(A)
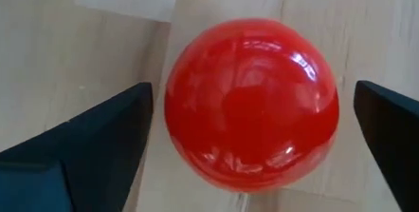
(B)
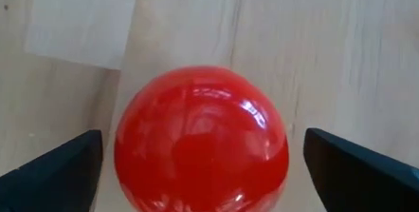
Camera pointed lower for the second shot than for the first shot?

no

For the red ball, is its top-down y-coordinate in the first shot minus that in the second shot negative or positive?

negative

